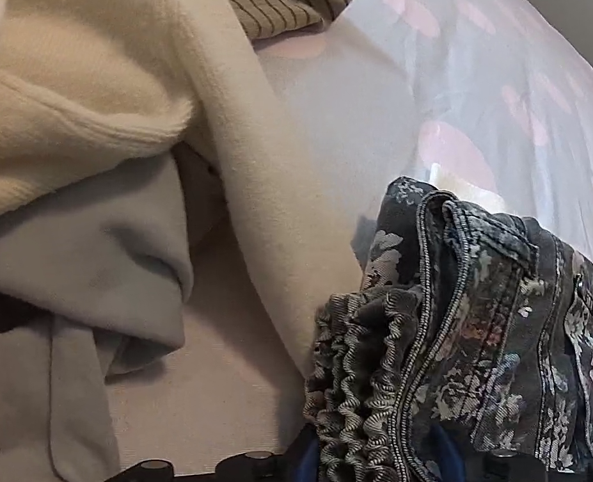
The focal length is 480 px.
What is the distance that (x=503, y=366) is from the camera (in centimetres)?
13.7

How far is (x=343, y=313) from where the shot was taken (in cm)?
13.3

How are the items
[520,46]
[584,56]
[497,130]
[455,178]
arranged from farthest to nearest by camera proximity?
[584,56] > [520,46] > [497,130] > [455,178]

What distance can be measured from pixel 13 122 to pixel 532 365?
0.539 ft

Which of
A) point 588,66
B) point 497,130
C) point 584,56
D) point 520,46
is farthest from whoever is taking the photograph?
point 584,56

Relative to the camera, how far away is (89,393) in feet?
0.337

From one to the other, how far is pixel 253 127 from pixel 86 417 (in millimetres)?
86

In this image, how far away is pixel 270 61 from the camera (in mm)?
241

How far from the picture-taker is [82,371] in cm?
10.3

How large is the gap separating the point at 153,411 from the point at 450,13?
467mm

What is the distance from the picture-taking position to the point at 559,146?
0.416 meters

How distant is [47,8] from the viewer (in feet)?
0.304

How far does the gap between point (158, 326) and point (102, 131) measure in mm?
52

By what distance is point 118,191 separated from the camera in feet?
0.360

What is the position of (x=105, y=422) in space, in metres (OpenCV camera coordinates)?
(-0.049, 0.042, 0.106)

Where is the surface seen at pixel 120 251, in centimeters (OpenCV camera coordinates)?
(-4.3, 0.1, 11.0)

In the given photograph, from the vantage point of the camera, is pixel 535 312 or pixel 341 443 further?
pixel 535 312

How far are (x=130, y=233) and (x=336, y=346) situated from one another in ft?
0.211

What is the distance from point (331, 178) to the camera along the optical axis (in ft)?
0.701

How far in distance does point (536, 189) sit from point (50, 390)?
34.2cm

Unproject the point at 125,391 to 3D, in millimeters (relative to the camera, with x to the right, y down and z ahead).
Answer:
(-50, 40, 124)

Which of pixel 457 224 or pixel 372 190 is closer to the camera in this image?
pixel 457 224

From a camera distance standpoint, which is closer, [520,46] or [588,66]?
[520,46]
